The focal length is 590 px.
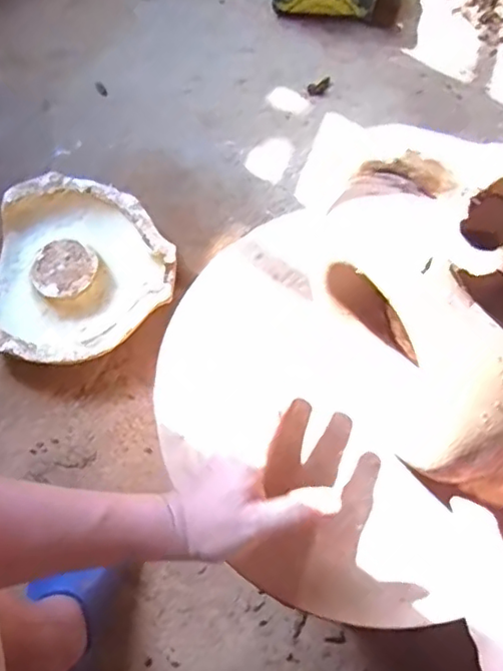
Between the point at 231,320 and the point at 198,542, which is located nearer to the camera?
the point at 198,542

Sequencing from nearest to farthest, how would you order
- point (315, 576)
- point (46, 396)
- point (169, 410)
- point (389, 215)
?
point (389, 215)
point (315, 576)
point (169, 410)
point (46, 396)

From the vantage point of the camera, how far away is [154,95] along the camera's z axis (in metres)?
1.054

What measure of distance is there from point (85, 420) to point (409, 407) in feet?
1.556

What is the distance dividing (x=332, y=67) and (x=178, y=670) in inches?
39.00

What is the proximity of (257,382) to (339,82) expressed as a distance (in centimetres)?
71.2

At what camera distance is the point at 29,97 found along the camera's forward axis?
1064mm

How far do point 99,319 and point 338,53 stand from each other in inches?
25.35

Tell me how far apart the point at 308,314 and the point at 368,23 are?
78.3 cm

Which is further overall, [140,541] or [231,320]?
[231,320]

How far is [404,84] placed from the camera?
108.9 centimetres

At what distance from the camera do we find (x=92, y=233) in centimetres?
90.3

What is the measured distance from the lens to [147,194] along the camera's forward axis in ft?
3.187

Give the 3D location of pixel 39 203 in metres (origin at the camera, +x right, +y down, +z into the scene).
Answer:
(-0.320, -0.195, 0.910)

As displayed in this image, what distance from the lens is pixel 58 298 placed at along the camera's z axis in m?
0.858

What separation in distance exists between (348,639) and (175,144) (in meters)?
0.801

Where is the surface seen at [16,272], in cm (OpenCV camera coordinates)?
(-35.5, -9.2, 89.8)

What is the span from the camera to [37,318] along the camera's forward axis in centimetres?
85.4

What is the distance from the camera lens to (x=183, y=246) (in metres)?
0.932

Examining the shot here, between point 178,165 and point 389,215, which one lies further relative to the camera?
point 178,165

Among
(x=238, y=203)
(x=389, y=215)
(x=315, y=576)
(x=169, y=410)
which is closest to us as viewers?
(x=389, y=215)

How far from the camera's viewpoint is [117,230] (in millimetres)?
896

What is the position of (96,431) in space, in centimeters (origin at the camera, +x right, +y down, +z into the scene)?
(-21.7, 13.5, 81.4)
